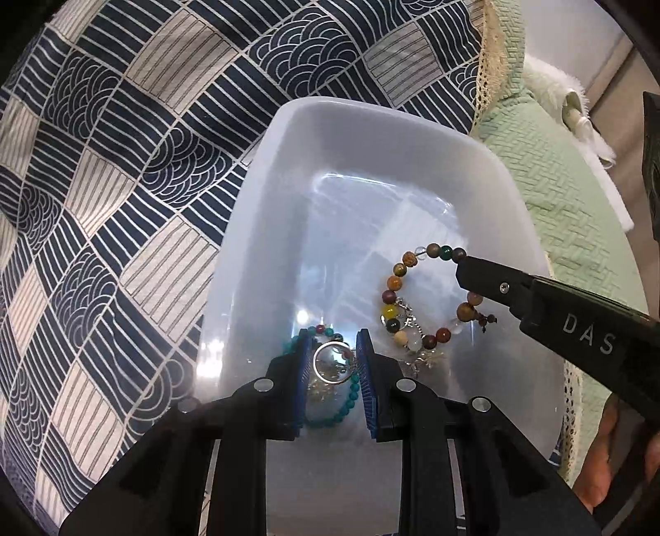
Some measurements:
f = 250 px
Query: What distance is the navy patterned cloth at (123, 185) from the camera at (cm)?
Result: 17.4 cm, roughly.
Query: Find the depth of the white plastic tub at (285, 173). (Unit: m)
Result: The white plastic tub at (285, 173) sits about 0.156 m away.
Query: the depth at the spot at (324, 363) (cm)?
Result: Estimated at 12.9 cm.
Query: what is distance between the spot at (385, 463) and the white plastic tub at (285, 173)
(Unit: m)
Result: About 0.204 m, straight-line.
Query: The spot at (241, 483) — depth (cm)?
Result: Somewhere near 3.9 cm.
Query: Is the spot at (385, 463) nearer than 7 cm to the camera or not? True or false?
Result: false
